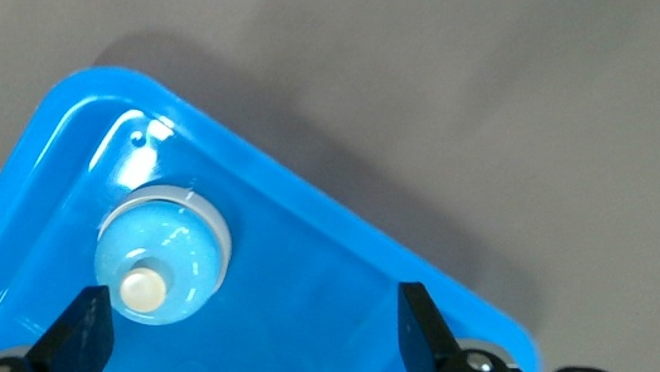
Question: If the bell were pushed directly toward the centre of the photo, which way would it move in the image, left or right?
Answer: right

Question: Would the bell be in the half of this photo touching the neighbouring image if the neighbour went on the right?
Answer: no

